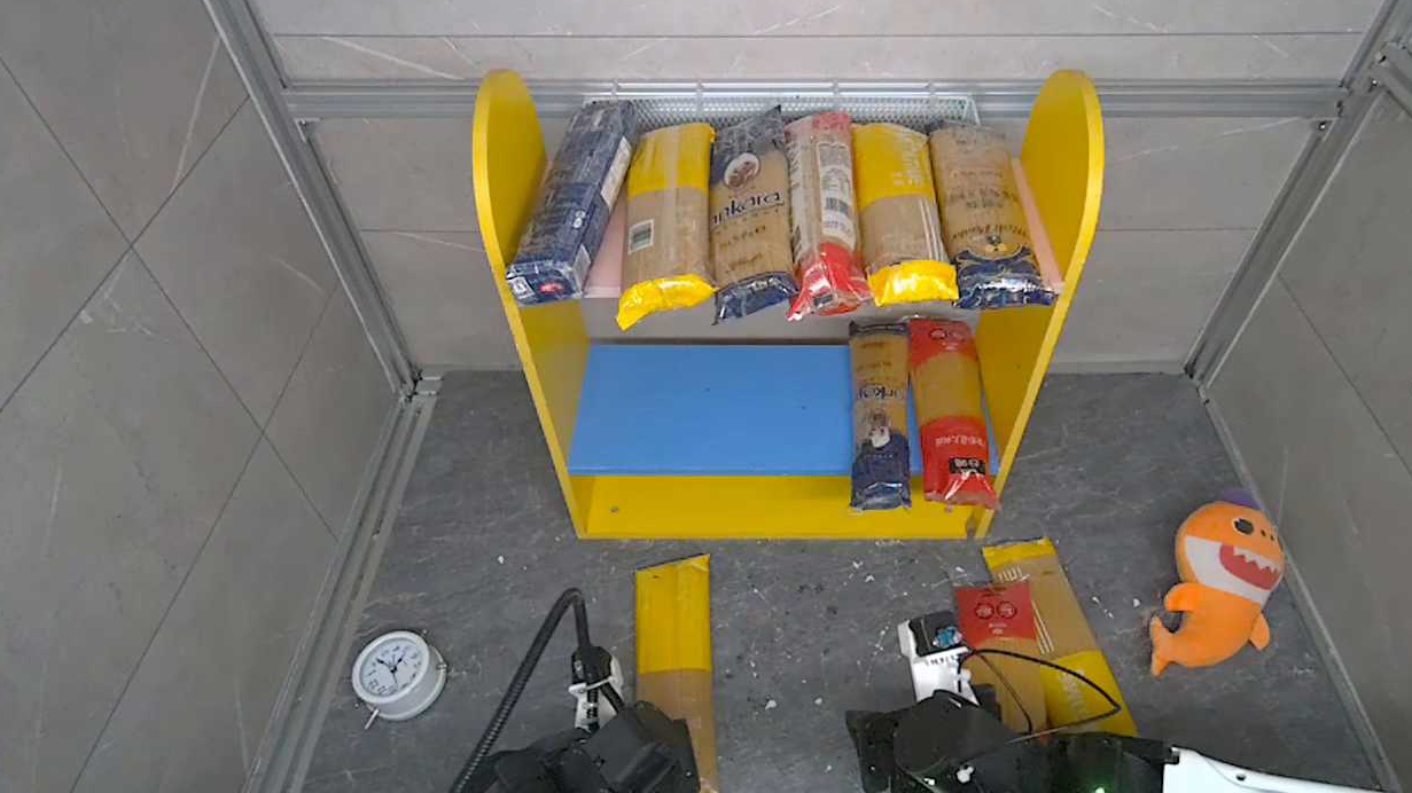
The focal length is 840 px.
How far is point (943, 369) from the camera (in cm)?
100.6
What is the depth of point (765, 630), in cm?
96.9
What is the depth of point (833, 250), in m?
0.69
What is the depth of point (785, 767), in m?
0.87
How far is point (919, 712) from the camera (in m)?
0.59
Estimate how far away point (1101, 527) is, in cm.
106.3
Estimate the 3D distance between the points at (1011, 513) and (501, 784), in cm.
71.7
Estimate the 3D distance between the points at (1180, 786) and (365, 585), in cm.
90.3
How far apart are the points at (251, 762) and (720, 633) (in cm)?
53.2
